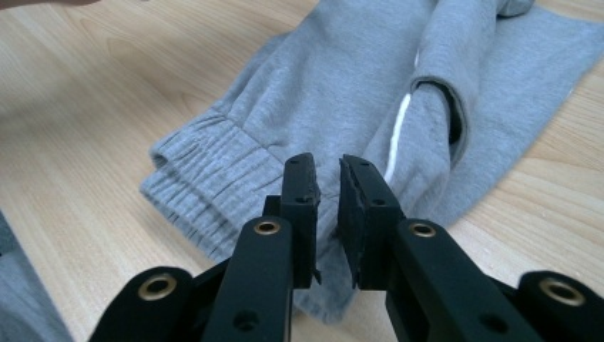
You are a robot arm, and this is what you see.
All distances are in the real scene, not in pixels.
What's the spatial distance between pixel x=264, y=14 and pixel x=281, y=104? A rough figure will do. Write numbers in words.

seven inches

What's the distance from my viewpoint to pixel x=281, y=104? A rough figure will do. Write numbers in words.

eight inches

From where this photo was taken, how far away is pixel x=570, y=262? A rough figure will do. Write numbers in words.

six inches

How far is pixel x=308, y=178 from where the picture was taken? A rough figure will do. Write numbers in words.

four inches

